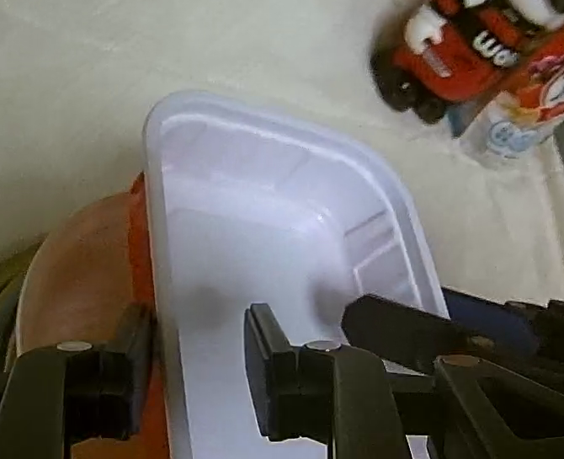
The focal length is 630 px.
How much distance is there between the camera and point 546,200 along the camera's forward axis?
27.62 inches

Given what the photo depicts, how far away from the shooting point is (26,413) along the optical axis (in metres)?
0.078

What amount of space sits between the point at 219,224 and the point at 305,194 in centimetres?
3.8

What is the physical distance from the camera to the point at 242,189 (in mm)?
221

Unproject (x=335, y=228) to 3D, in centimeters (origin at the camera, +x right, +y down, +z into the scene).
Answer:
(2.0, 0.0, 23.9)

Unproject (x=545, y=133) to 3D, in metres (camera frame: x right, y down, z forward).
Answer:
(0.279, -0.094, 0.619)

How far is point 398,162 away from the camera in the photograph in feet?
1.861

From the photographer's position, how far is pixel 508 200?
2.144 ft

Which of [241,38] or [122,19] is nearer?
[122,19]

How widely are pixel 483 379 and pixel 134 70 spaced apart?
1.238 feet

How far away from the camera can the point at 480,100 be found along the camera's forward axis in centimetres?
59.7

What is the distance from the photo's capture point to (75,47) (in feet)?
1.288

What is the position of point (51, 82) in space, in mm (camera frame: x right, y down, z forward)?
(-145, -92, 373)

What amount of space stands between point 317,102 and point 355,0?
120 mm

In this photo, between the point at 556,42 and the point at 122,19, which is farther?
the point at 556,42

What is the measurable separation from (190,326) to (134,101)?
0.872ft

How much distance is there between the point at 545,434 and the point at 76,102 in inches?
14.26

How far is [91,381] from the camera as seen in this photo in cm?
10.0

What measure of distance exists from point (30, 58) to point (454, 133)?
0.441 meters

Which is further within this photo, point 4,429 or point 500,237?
point 500,237

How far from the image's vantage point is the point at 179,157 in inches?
8.03

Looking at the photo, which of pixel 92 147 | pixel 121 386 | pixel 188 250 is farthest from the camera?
pixel 92 147

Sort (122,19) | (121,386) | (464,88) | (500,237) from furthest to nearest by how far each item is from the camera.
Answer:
(500,237) → (464,88) → (122,19) → (121,386)
